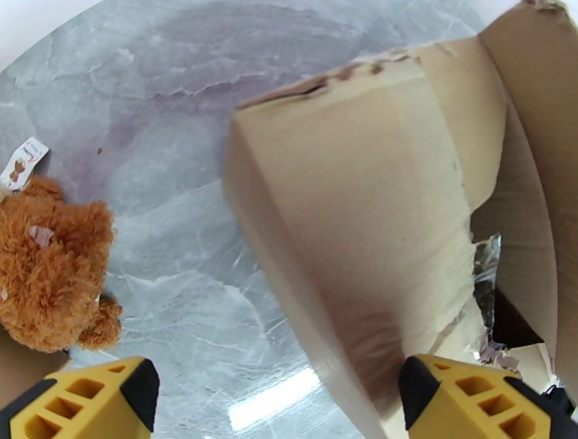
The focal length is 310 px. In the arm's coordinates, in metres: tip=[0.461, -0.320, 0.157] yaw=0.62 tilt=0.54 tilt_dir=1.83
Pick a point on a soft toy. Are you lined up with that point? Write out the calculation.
Soft toy: pixel (55, 242)
Where the gripper would land: (243, 292)
Gap right in the picture ≈ -0.116 m
Gap up in the picture ≈ 0.039 m
Picture right, in the arm's axes = (cos(yaw), sin(yaw)) = (cos(0.62), sin(0.62)) = (0.814, 0.581)
Picture up, in the arm's axes = (-sin(yaw), cos(yaw)) = (-0.581, 0.814)
Move = gap right × picture right + gap up × picture up = -0.116 × (0.814, 0.581) + 0.039 × (-0.581, 0.814) = (-0.117, -0.036) m
Goal = tip + move = (0.461, -0.320) + (-0.117, -0.036) = (0.344, -0.356) m
Distance to move = √((-0.117)² + (-0.036)²) = 0.122 m
Lined up (within 0.02 m)? 0.122 ≥ 0.02, so no
